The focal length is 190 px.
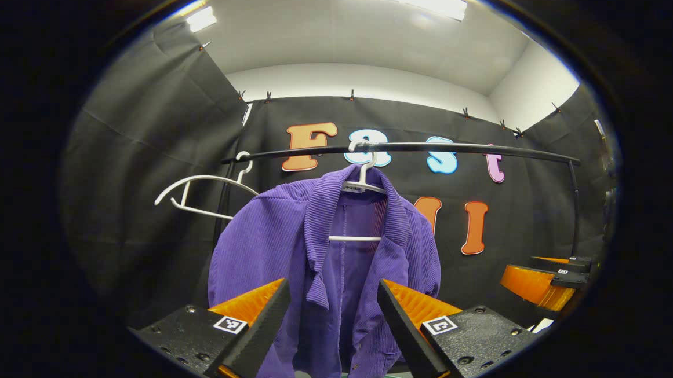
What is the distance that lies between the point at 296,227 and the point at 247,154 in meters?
0.314

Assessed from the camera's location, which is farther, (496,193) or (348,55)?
(348,55)

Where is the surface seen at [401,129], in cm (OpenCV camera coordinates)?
(33.9, -35.3, 88.7)

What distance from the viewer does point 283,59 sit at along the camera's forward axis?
5.028 feet

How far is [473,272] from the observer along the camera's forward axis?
0.644 m

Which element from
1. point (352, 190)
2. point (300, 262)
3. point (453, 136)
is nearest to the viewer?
point (300, 262)

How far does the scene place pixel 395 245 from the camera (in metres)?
0.254

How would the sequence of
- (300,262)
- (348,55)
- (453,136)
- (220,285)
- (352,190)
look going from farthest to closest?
(348,55)
(453,136)
(352,190)
(300,262)
(220,285)

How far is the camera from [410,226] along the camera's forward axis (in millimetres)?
280

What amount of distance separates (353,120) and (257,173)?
1.967 feet

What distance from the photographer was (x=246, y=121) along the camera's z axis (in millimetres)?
991

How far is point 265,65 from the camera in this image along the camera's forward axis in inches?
62.81

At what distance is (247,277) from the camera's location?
0.571ft

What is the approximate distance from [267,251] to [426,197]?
729mm

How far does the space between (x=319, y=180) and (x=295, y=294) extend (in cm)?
18.2

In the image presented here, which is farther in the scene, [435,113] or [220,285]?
[435,113]

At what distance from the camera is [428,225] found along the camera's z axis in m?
0.317

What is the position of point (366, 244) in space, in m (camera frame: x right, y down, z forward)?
(0.047, 0.099, 0.276)

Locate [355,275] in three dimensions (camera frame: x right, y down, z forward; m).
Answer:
(0.030, 0.159, 0.269)

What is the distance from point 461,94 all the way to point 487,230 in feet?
6.145

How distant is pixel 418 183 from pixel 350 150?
22.74 inches

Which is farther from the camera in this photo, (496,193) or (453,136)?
(453,136)

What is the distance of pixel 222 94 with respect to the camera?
0.729 metres
